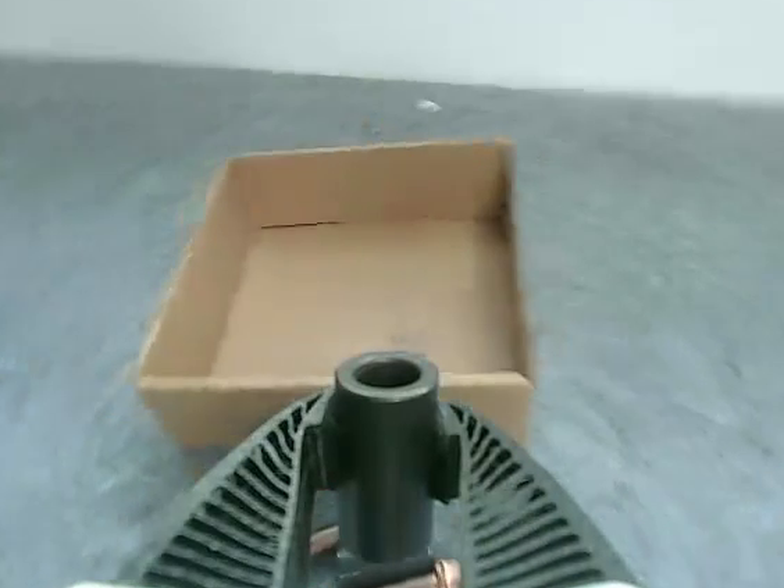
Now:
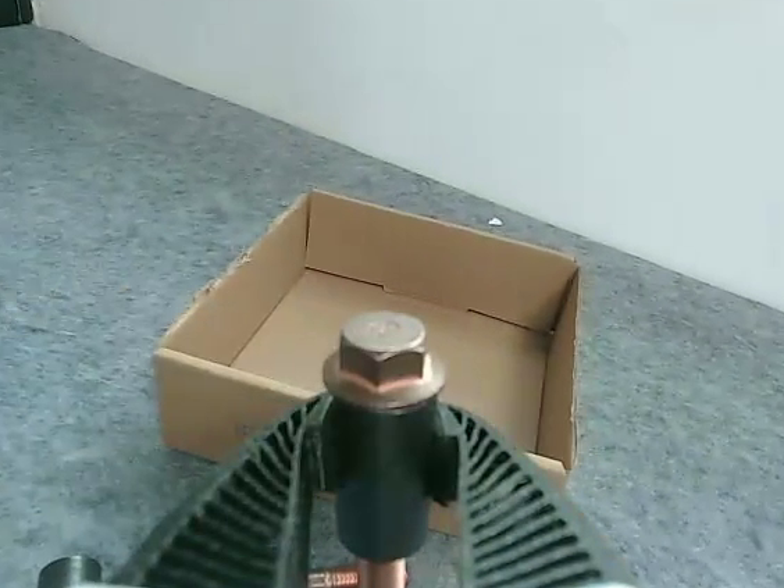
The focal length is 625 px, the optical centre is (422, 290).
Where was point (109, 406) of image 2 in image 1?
[119, 426]
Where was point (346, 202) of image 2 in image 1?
[266, 152]
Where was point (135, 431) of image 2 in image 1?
[150, 443]
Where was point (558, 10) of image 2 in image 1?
out of view
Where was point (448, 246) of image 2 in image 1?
[380, 163]
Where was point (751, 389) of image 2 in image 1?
[711, 202]
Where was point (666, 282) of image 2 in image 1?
[612, 113]
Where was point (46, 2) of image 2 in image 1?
out of view
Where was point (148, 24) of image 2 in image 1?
[9, 5]
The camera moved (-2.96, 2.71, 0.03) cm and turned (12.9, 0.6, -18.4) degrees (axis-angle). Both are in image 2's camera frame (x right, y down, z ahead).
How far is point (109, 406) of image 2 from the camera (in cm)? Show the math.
Match in image 1: (119, 426)
Lens distortion: small
Without the rotation = (119, 426) rotated by (-12.9, -0.6, 18.4) degrees = (40, 467)
Disparity in x = 40 − 109 = -69 px
Pixels from centre = 40 − 422 = -382 px
Depth = (focal length × move right − pixels from centre × move ahead) ÷ disparity = (625 × (-2.96) − (-382) × 0.03) ÷ (-69) = (-1850 − (-11.46)) ÷ (-69) = -1838.54 ÷ (-69) = 26.6 cm
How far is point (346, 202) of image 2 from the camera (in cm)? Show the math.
Match in image 1: (266, 152)
Lens distortion: small
Without the rotation = (266, 152) rotated by (-12.9, -0.6, 18.4) degrees = (292, 251)
Disparity in x = 292 − 346 = -54 px
Pixels from centre = 292 − 422 = -130 px
Depth = (focal length × move right − pixels from centre × move ahead) ÷ disparity = (625 × (-2.96) − (-130) × 0.03) ÷ (-54) = (-1850 − (-3.9)) ÷ (-54) = -1846.1 ÷ (-54) = 34.2 cm
